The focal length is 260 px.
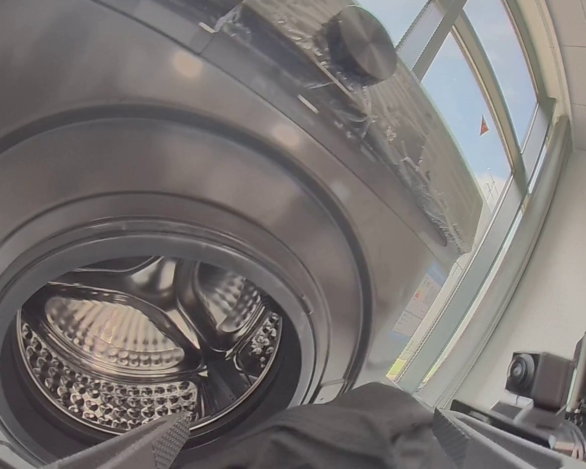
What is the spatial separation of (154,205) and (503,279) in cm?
235.5

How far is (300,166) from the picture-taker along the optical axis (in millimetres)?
184

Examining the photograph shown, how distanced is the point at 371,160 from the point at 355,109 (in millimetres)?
43

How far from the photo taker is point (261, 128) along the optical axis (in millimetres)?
164

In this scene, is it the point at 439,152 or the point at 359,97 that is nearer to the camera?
the point at 359,97

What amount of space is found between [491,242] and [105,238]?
2253 mm

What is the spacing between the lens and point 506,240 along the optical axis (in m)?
1.776

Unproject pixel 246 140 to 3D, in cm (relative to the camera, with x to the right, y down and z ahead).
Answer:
(-3.0, -6.1, 16.7)

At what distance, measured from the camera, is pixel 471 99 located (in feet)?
4.158

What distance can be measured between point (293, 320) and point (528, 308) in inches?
94.44

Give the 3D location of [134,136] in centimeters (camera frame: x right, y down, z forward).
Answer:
(-9.3, -6.1, 14.0)

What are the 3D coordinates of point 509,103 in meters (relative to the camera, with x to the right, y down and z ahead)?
(1.478, -0.993, 1.424)

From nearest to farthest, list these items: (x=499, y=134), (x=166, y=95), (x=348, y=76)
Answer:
(x=166, y=95) → (x=348, y=76) → (x=499, y=134)

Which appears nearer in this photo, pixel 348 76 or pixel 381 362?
pixel 348 76

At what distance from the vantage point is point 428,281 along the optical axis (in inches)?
12.03

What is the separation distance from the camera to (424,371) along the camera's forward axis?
167.3 cm

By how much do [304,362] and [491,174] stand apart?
2000mm

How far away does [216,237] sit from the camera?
0.177 m

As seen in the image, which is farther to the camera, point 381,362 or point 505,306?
point 505,306

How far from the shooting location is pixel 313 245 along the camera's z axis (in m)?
0.220

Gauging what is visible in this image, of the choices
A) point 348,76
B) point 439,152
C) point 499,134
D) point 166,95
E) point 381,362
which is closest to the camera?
point 166,95

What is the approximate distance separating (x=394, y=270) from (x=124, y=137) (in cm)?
25.9

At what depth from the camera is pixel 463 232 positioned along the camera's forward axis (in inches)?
11.65
